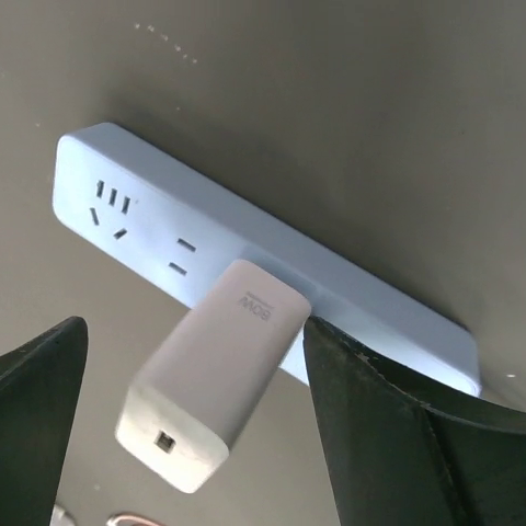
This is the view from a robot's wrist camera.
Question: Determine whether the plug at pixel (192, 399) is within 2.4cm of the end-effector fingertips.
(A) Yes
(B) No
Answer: B

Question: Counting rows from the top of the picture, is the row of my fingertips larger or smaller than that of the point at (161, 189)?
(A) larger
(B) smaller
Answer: A

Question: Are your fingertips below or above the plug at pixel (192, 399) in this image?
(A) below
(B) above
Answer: B

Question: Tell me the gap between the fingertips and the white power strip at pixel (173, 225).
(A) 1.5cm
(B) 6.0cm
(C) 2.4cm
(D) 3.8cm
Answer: D

